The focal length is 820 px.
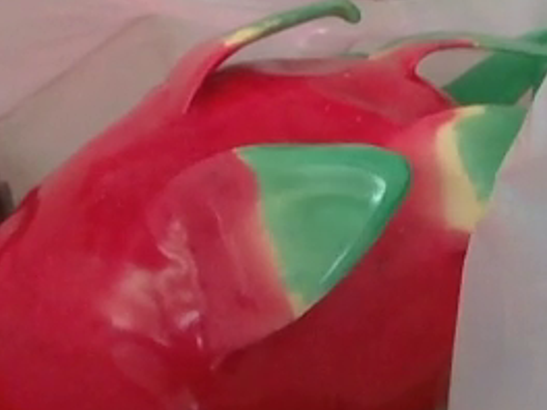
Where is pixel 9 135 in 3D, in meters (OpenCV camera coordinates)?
(-0.086, -0.023, 0.264)

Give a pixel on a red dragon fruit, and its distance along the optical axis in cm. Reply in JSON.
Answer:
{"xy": [208, 299], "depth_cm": 13.1}

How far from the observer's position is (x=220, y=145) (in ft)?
0.46

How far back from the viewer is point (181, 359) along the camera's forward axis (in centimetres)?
13.3

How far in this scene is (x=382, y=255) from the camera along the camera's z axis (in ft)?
0.45

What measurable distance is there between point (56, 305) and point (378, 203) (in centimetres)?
5.8

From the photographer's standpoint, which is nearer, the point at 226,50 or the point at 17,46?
the point at 226,50

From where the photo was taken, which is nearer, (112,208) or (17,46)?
(112,208)

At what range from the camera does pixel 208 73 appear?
0.15 metres

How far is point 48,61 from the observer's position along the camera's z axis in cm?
28.0

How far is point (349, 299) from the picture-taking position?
0.447 feet

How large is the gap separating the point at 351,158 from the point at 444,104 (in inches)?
1.83

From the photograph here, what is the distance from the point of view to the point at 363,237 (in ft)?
0.42

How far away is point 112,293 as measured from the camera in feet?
0.45

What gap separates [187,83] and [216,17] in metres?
0.14

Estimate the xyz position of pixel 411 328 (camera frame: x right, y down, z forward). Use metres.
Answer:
(0.024, 0.022, 0.146)

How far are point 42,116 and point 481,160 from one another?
0.540 ft

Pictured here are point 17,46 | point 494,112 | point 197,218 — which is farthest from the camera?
point 17,46
